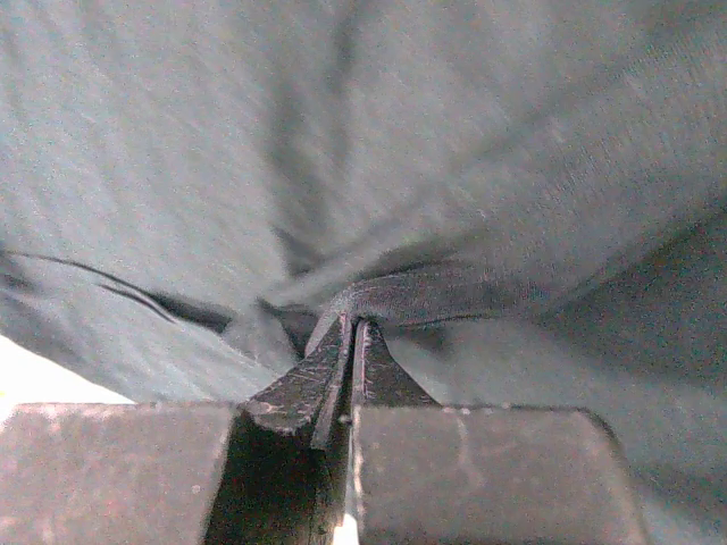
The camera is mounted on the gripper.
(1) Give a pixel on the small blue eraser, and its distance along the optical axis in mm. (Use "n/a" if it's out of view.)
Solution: n/a
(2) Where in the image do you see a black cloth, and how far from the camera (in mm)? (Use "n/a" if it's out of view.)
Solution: (x=432, y=290), 161 mm
